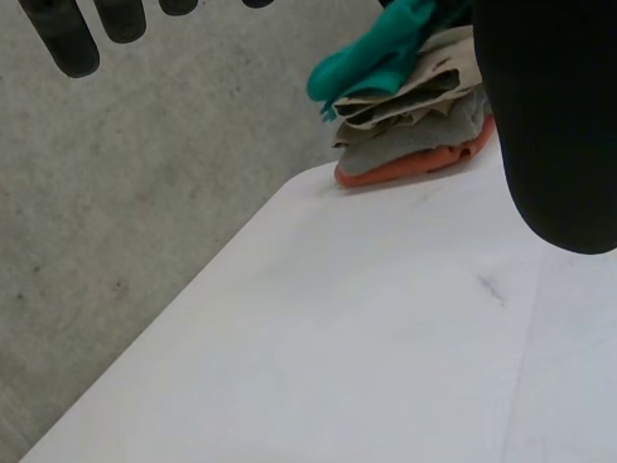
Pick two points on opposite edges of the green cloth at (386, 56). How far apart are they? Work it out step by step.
Physical span ≈ 7.5 cm
Endpoints: (367, 34), (406, 79)
Span in pixels = sqrt((406 - 367)^2 + (79 - 34)^2) = 60 px
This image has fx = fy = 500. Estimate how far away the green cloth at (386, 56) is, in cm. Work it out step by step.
Distance = focal length * physical span / span in pixels = 500 * 7.5 / 60 = 62.5 cm
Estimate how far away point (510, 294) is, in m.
0.38
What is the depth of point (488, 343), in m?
0.35
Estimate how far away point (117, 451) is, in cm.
48.2
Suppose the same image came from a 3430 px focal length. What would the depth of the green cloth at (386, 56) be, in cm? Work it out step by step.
Distance = focal length * physical span / span in pixels = 3430 * 7.5 / 60 = 428.8 cm
